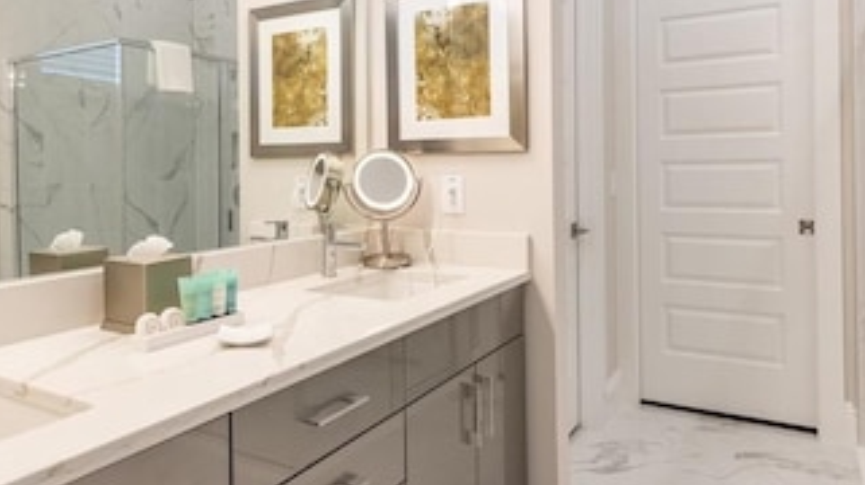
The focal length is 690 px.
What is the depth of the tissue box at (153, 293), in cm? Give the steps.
Endpoints: (102, 271), (192, 271)
Real span: about 17.4 cm
Apparent span = 192 - 102 = 90 px
Distance from the camera = focal length * real span / apparent span = 690 * 17.4 / 90 = 133.4 cm
